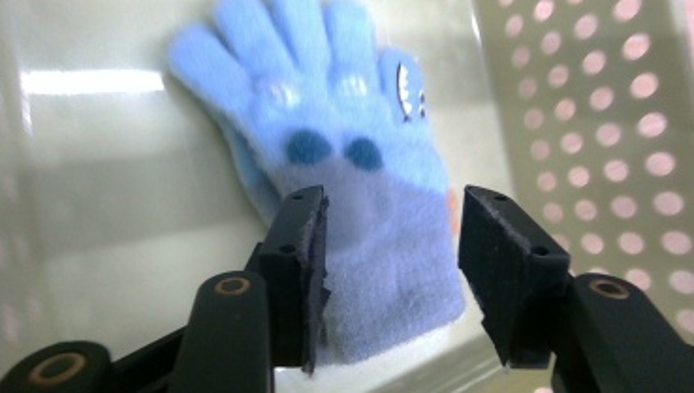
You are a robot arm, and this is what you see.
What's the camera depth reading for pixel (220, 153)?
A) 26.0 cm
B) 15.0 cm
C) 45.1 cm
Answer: B)
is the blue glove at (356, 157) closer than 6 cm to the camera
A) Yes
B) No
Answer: B)
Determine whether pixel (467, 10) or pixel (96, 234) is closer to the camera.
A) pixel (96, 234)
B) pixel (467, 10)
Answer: A)
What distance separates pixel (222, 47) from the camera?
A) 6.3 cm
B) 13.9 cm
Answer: B)
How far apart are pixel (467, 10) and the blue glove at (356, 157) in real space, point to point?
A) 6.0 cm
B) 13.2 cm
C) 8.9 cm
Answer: B)
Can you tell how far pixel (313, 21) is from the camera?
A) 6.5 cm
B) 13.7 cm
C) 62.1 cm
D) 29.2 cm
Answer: B)
